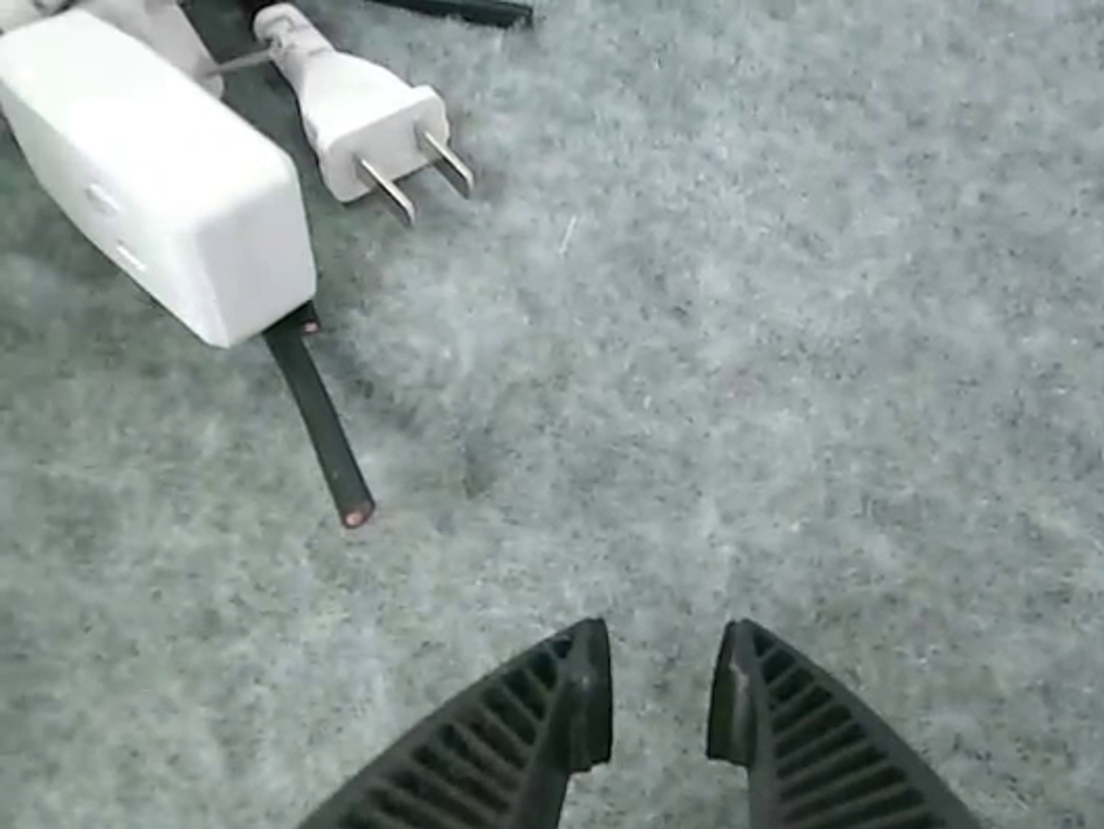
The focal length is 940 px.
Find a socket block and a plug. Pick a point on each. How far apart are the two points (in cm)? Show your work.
Socket block: pixel (148, 178), depth ≈ 12.7 cm
Plug: pixel (365, 115), depth ≈ 16.8 cm
Gap across the image ≈ 3.0 cm
Depth gap = 16.8 − 12.7 = 4.1 cm
Total distance = √(gap across the image² + depth gap²) = √(3.0² + 4.1²) = 5.1 cm
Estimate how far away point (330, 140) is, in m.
0.168
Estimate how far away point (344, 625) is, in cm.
15.8
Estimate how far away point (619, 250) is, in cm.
18.1
